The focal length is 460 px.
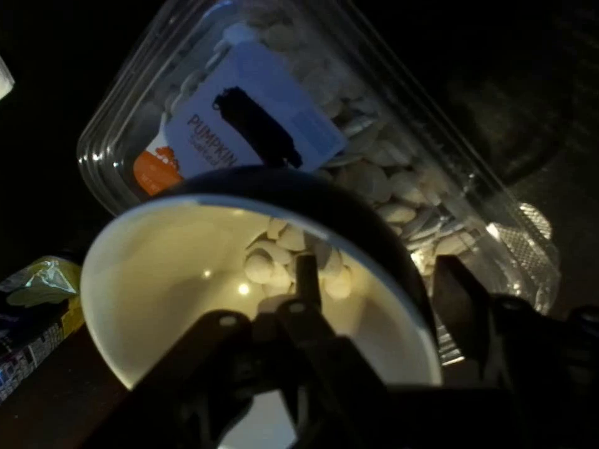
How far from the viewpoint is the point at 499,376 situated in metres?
0.105

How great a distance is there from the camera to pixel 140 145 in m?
0.198

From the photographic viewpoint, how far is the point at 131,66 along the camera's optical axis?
18.4 cm

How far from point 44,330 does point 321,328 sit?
275 mm

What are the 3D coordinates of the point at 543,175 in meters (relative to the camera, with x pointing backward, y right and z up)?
(-0.220, 0.116, 0.023)

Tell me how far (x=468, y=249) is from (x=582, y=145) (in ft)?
0.224

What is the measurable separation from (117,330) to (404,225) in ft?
0.418

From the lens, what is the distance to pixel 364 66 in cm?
17.3

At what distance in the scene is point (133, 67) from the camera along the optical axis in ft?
0.605

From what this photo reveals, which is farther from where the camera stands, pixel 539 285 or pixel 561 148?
pixel 539 285

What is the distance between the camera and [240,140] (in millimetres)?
175

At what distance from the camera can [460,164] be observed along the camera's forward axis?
0.677 ft

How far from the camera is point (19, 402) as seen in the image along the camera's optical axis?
1.812ft

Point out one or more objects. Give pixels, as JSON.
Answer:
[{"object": "squarish clear plastic tub", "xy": [421, 112]}, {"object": "small round black-and-cream bowl", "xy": [183, 296]}]

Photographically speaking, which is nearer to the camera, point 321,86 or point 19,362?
point 321,86

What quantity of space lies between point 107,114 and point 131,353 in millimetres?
102

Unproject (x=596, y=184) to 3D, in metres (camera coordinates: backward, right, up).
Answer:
(-0.215, 0.139, 0.019)

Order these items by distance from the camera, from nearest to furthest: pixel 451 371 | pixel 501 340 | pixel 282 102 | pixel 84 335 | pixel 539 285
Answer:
pixel 501 340
pixel 282 102
pixel 539 285
pixel 451 371
pixel 84 335
